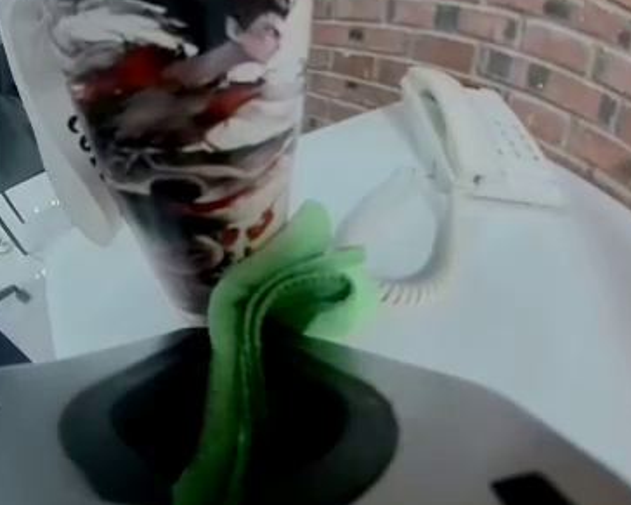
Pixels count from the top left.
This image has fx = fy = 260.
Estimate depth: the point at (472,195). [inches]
9.3 in
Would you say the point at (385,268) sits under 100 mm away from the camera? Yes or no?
no
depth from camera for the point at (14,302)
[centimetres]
72.8 cm
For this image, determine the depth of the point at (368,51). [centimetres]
45.7 cm
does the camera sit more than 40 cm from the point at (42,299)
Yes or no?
yes
